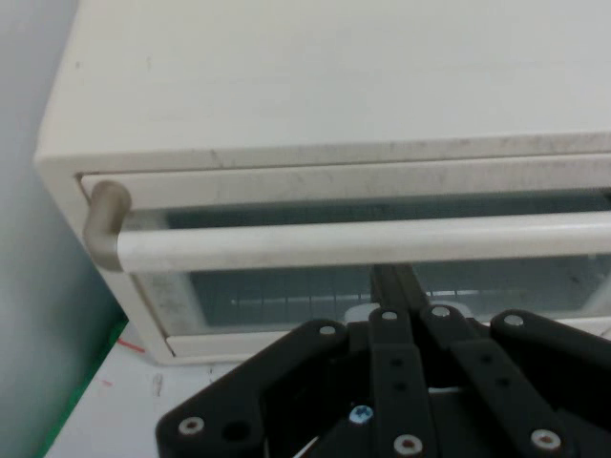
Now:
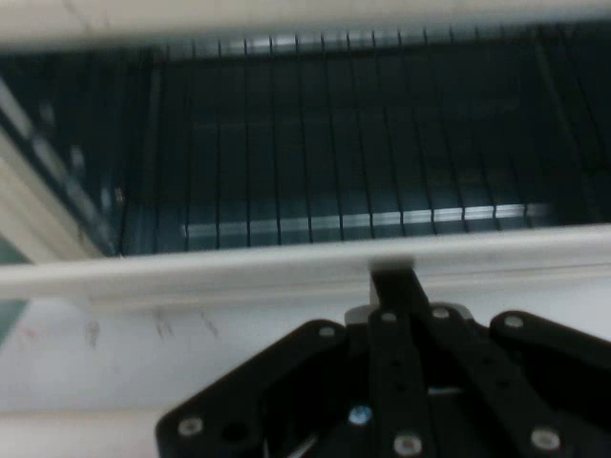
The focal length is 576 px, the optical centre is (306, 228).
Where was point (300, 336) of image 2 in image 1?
on the gripper
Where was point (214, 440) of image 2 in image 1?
on the gripper
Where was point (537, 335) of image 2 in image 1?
on the gripper
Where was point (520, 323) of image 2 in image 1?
on the gripper
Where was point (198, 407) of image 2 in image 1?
on the gripper
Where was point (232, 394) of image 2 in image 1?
on the gripper
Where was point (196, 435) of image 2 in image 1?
on the gripper
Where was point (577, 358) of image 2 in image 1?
on the gripper
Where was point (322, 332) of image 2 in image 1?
on the gripper
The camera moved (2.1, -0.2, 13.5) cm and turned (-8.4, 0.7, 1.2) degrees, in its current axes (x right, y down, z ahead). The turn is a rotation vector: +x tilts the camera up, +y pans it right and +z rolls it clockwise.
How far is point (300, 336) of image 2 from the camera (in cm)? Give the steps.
In image 1: it moves with the camera, so can't triangulate
Depth ≈ 13.7 cm
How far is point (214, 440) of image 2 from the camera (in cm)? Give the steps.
In image 1: it moves with the camera, so can't triangulate
Depth ≈ 10.2 cm
